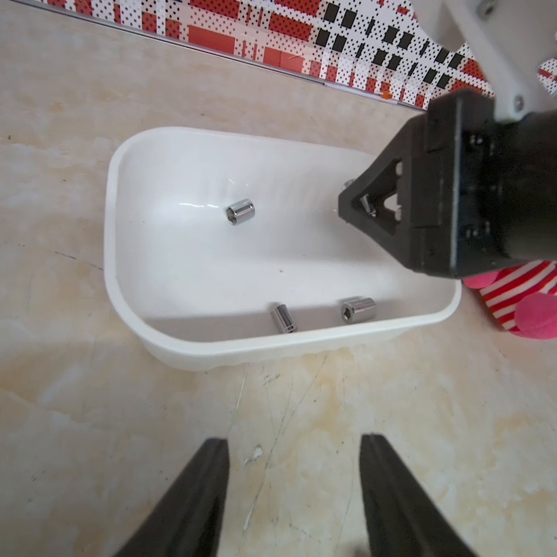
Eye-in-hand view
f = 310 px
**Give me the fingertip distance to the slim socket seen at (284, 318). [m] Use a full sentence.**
The straight-line distance between the gripper tips and the slim socket seen at (284, 318) is 0.149 m.

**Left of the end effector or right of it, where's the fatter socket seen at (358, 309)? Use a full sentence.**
With the gripper as reference, the fatter socket seen at (358, 309) sits to the right.

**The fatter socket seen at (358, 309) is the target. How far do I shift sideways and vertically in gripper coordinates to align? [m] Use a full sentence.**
It's 0.056 m right and 0.057 m down in the gripper's frame.

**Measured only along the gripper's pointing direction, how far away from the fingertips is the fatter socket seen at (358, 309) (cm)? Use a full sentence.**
The forward distance from the fingertips along the gripper's pointing direction to the fatter socket seen at (358, 309) is 16.3 cm.

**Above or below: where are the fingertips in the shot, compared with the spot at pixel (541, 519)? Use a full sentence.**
The fingertips appear above the spot at pixel (541, 519) in the shot.

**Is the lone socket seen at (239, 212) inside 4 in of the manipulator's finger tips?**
No.

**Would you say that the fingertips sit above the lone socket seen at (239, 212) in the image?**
No.

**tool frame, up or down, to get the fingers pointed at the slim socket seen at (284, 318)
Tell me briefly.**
Shift down.

